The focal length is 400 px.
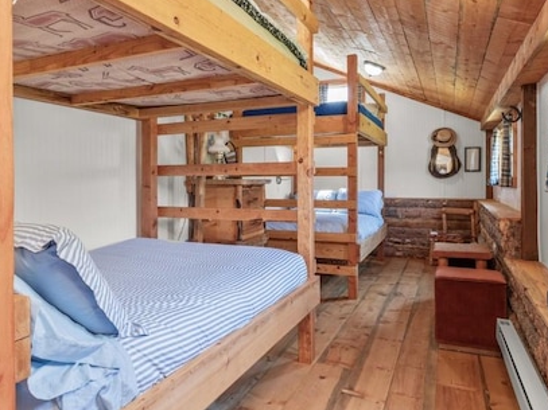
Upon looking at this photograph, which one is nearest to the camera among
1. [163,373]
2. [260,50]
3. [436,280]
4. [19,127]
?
[163,373]

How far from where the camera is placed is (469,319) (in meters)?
2.76

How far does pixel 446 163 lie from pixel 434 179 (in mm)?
291

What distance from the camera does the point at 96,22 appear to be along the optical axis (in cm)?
125

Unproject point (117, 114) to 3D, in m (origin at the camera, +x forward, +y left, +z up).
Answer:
(2.73, 1.09, 0.63)

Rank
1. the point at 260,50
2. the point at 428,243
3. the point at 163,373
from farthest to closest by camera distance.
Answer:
the point at 428,243, the point at 260,50, the point at 163,373

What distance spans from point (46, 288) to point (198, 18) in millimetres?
866

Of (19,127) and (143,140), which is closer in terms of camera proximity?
(19,127)

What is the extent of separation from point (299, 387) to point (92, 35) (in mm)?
1964

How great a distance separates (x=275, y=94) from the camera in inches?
93.1

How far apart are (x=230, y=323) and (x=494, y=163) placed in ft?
13.1

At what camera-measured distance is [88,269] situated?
3.25 feet

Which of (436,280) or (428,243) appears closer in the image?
(436,280)

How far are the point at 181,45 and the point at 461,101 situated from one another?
14.7 feet

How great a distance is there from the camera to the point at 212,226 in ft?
12.6

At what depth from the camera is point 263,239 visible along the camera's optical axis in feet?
13.4

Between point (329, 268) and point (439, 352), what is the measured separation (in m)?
1.35

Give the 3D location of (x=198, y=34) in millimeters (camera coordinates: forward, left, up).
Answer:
(1188, 231, 521)

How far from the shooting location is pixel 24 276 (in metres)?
0.94

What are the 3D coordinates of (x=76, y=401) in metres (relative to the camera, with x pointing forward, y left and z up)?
(0.94, 0.46, -0.45)

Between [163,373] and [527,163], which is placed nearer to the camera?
[163,373]

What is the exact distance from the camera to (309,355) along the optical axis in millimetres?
2527

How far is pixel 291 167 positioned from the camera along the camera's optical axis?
245 centimetres
